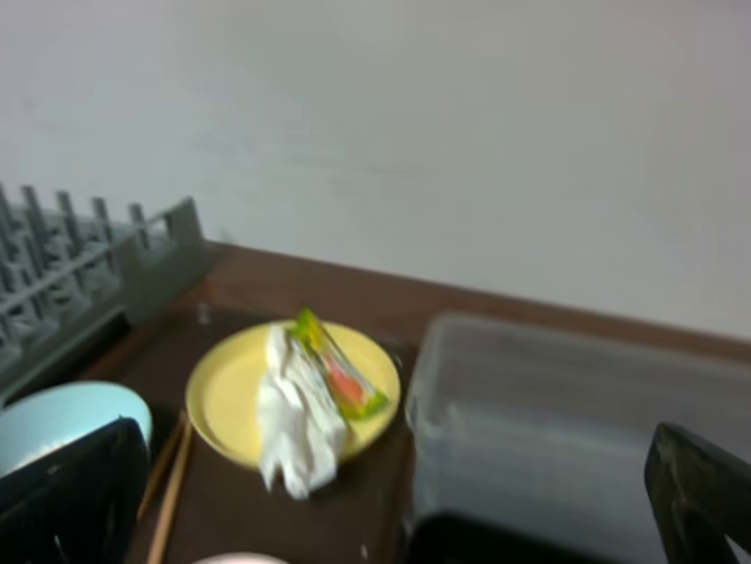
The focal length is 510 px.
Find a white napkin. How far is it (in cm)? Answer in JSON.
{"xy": [302, 423], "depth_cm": 40.2}
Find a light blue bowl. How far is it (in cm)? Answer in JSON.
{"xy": [72, 408], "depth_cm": 39.8}
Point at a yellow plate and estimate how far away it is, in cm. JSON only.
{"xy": [222, 390], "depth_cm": 46.1}
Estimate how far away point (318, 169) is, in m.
0.631
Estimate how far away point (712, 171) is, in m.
0.512
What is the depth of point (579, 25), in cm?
48.5
